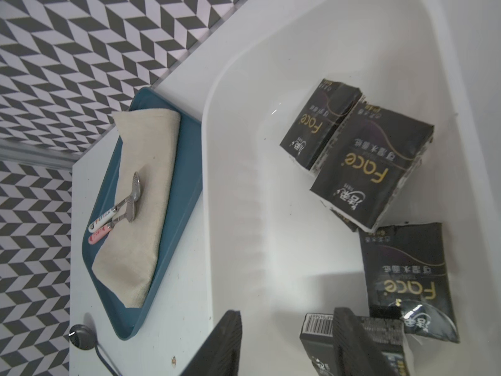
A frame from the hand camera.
- Looking through the wrist camera, do I go up or down to face the blue tray at (127, 319) head-on?
- Down
- Teleop here — fingers closer to the packet at (403, 251) or the beige cloth at (125, 261)?
- The packet
- How far forward of the tool tip is the blue tray at (127, 319), along the tool axis?
- 14.2cm
- Lateral offset direction of the blue tray at (127, 319) relative to the TCP: left or right?
- Left
